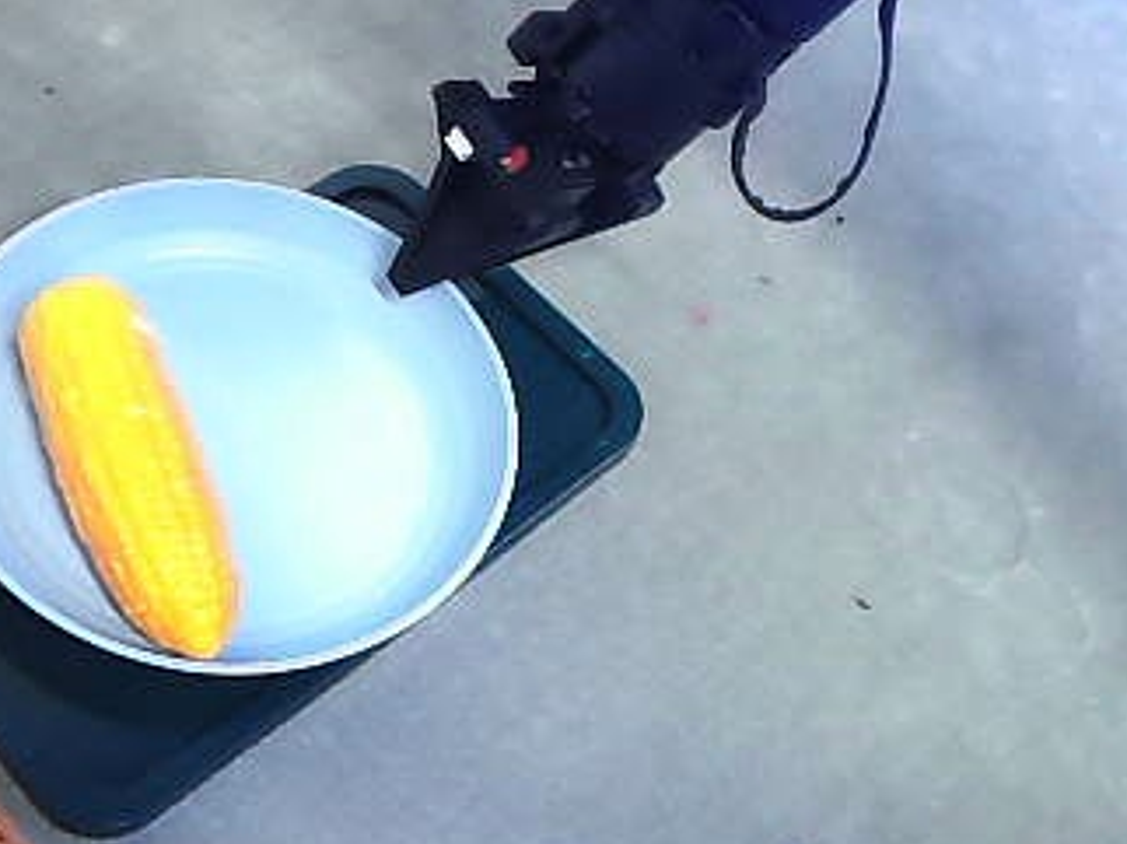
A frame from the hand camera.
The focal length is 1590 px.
### Seen from the wrist camera, is moving the light-blue plate at [372, 436] toward the flat black tray at [40, 740] a move to the right or to the left?
left

### Is the corn too wide to fit in a gripper that opens to 90 mm?
nope

### Horizontally in the photo, is the path from the light-blue plate at [372, 436] to the corn to the right or to the left?
left

